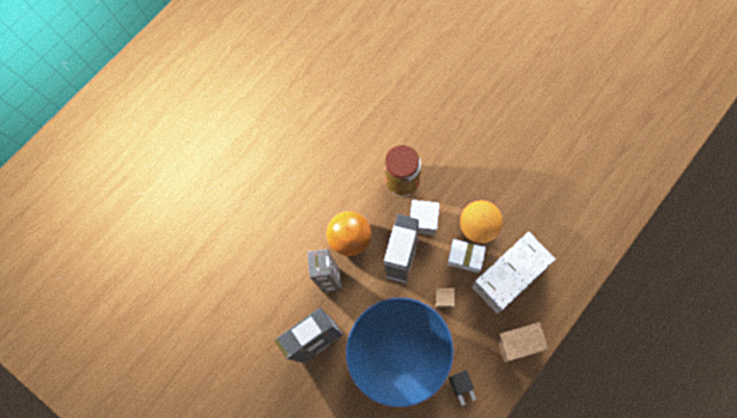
What depth does the camera see the box at pixel [308, 337] at, in metres? Roughly is fine.
Answer:
roughly 1.1 m
Tell me the distance between the jar at pixel [402, 171] and the cube at pixel [425, 216]. (Unit: metres) Roughly is fine.
Answer:
roughly 0.1 m
Please tell me the depth of the bowl at pixel [400, 352] as seen from the camera. (Unit: metres) Roughly is fine.
Answer:
roughly 1.2 m
How far does the camera sit from the cube at pixel [425, 216], in metres? Roughly is fine.
Answer:
roughly 1.2 m
Less than 0.7 m between the lens and the spot at pixel [502, 323]?
Answer:
no
What is the distance between the camera and the jar at pixel [402, 171], in metres? Roughly is fine.
Answer:
roughly 1.2 m
What's the depth to the spot at pixel [2, 171], in metres? Roughly is fine.
Answer:
roughly 1.4 m
